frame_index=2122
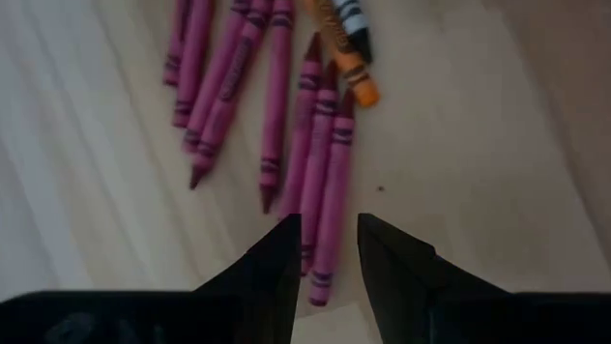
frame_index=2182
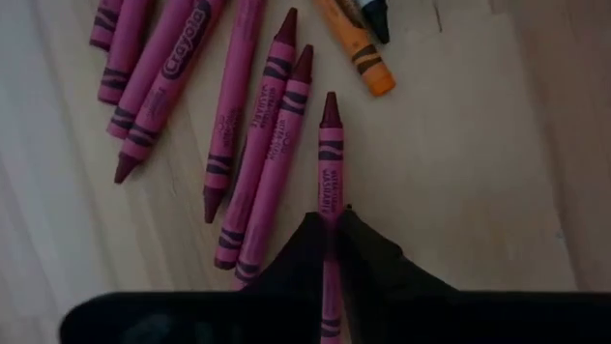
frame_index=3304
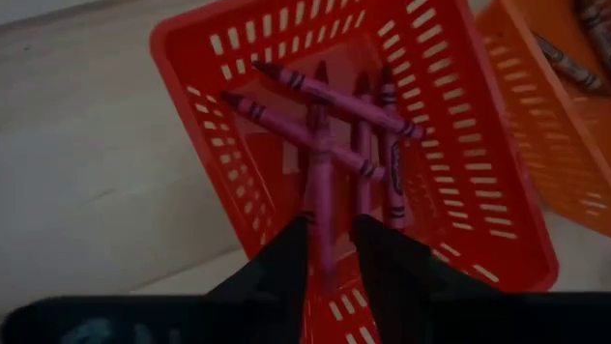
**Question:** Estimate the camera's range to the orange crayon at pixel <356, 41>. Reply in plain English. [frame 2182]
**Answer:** Estimated at 0.099 m.

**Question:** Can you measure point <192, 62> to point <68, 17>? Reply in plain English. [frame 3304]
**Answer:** I get 0.080 m.

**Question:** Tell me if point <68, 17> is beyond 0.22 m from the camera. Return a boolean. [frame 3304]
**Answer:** False

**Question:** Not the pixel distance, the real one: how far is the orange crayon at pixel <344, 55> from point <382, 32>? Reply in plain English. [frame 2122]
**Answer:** My estimate is 0.018 m.

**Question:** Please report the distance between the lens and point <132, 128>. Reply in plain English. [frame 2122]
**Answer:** Roughly 0.157 m from the viewpoint.

